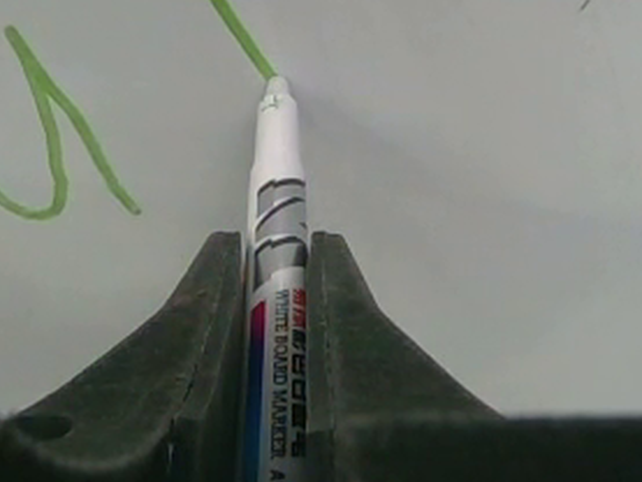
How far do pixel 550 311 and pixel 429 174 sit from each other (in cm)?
5.8

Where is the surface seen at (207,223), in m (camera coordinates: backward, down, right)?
(-0.204, -0.004, -0.025)

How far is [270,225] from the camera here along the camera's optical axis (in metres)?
0.142

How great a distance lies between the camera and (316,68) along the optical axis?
0.182 metres

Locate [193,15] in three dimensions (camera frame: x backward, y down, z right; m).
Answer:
(-0.171, -0.043, -0.024)

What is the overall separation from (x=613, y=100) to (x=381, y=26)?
0.185 feet

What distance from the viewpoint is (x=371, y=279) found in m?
0.222

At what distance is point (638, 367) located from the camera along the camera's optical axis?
0.835ft

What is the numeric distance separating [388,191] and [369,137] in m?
0.015

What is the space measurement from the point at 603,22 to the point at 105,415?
14.1cm

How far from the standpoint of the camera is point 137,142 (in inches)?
7.42

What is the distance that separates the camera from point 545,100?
0.639ft

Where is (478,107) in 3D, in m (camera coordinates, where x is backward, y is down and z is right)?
(-0.194, -0.029, 0.034)

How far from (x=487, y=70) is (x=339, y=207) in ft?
0.148

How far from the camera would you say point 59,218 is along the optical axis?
19.9 centimetres

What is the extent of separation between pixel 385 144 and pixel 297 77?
26 mm

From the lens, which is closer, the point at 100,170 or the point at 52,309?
the point at 100,170

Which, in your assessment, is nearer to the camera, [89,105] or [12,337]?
[89,105]

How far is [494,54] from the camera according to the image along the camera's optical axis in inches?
7.30

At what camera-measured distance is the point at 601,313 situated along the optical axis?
0.239m

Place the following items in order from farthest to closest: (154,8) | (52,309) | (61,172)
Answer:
(52,309) > (61,172) > (154,8)

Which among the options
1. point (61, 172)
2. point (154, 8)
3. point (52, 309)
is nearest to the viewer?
point (154, 8)
